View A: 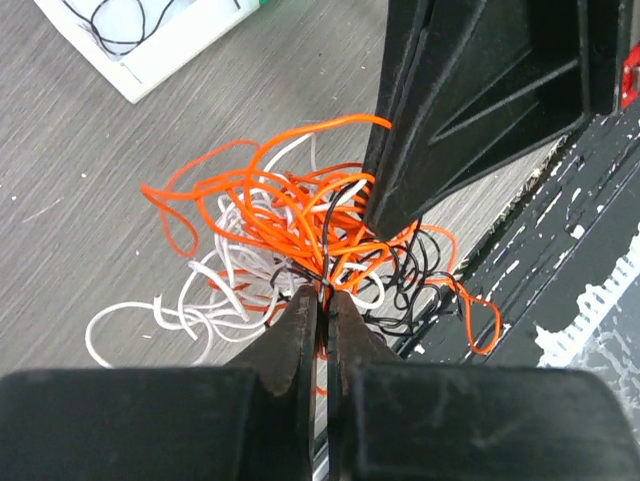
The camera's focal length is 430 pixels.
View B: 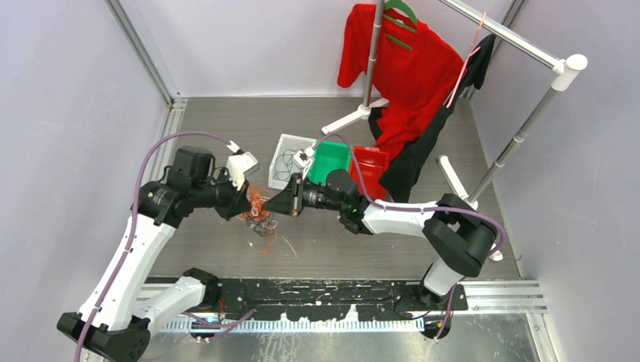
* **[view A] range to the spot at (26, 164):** 0.339 metres
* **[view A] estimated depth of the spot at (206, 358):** 0.364 metres
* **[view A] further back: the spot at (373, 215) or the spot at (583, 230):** the spot at (583, 230)
